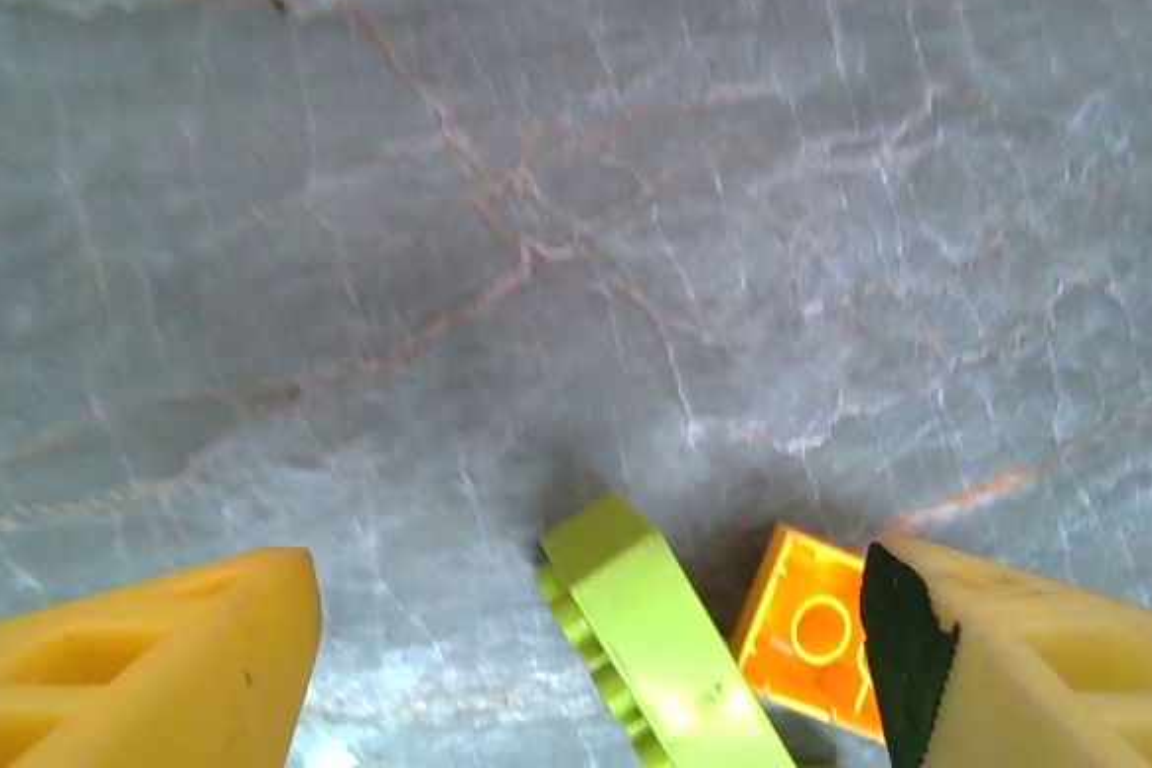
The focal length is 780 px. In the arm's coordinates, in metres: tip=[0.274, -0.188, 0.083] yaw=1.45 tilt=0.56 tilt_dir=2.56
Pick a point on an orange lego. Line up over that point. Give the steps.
Orange lego: pixel (801, 630)
Spot straight below the gripper: (497, 476)
Error right in the picture ≈ 0.057 m
Error up in the picture ≈ -0.029 m
Picture right, in the arm's axes = (cos(yaw), sin(yaw)) = (cos(1.45), sin(1.45)) = (0.121, 0.993)
Picture up, in the arm's axes = (-sin(yaw), cos(yaw)) = (-0.993, 0.121)
Move = error right * picture right + error up * picture up = 0.057 * (0.121, 0.993) + (-0.029) * (-0.993, 0.121) = (0.036, 0.053) m
Goal = tip + move = (0.274, -0.188) + (0.036, 0.053) = (0.310, -0.135) m
Distance to move = sqrt(0.036^2 + 0.053^2) = 0.064 m
Lined up to begin with (within 0.02 m)? 0.064 >= 0.02, so no
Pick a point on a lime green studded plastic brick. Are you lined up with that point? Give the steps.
Lime green studded plastic brick: pixel (616, 589)
Spot straight below the gripper: (497, 476)
Error right in the picture ≈ 0.016 m
Error up in the picture ≈ -0.015 m
Picture right, in the arm's axes = (cos(yaw), sin(yaw)) = (cos(1.45), sin(1.45)) = (0.121, 0.993)
Picture up, in the arm's axes = (-sin(yaw), cos(yaw)) = (-0.993, 0.121)
Move = error right * picture right + error up * picture up = 0.016 * (0.121, 0.993) + (-0.015) * (-0.993, 0.121) = (0.017, 0.014) m
Goal = tip + move = (0.274, -0.188) + (0.017, 0.014) = (0.291, -0.174) m
Distance to move = sqrt(0.017^2 + 0.014^2) = 0.022 m
Lined up (within 0.02 m)? 0.022 >= 0.02, so no
